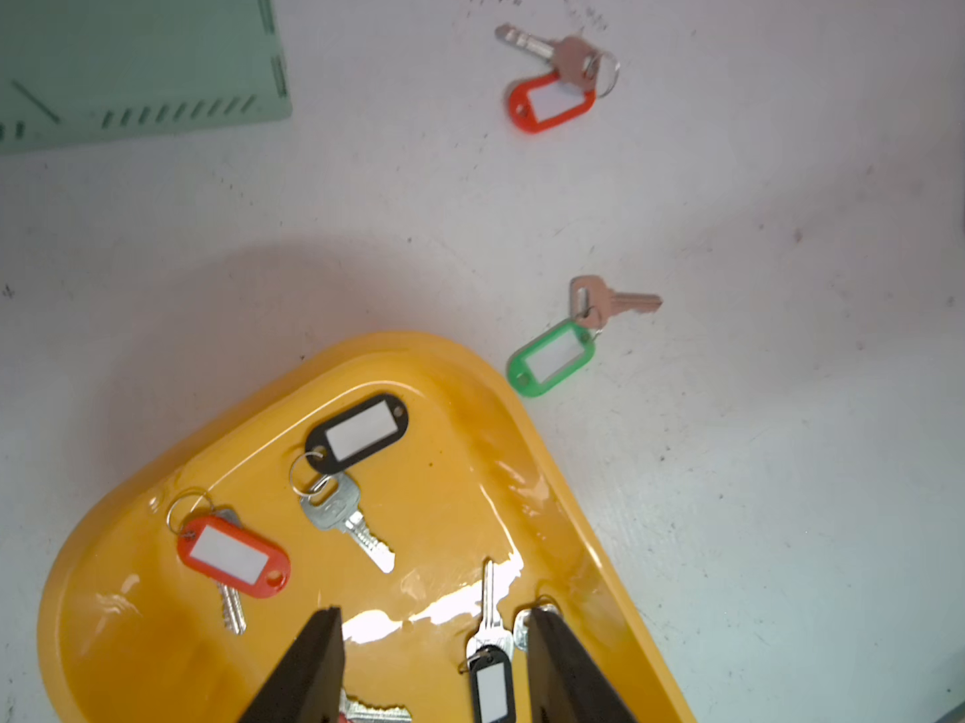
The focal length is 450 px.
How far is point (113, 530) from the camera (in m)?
0.14
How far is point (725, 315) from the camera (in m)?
0.25
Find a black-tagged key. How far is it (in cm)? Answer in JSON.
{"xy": [490, 664], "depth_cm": 21.8}
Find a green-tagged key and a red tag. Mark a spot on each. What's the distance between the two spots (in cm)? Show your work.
Green-tagged key: pixel (556, 354), depth ~ 22.4 cm
Red tag: pixel (223, 551), depth ~ 19.1 cm
Gap across the image ~ 17.2 cm
Depth gap = 22.4 - 19.1 = 3.3 cm
Distance = sqrt(gap across the image**2 + depth gap**2) = sqrt(17.2**2 + 3.3**2) = 17.5 cm
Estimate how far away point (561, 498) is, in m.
0.16
